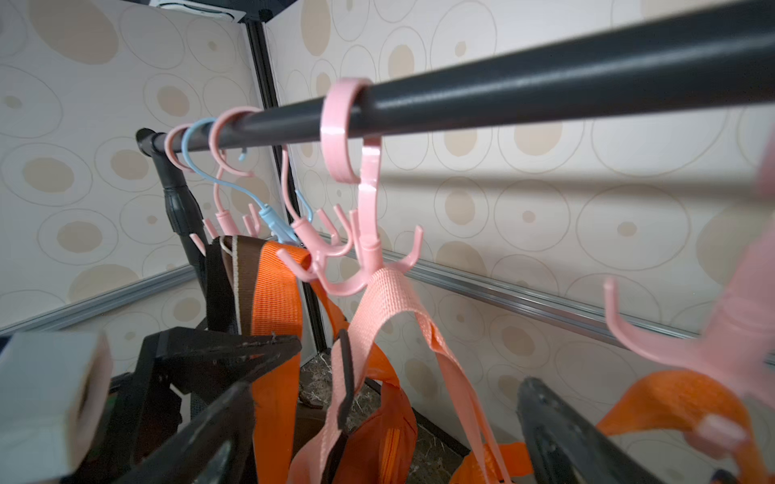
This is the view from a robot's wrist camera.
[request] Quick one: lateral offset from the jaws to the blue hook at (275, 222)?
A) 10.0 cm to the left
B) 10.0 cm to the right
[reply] A)
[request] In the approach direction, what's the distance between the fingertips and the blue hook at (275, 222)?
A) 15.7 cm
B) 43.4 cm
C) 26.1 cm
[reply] A)
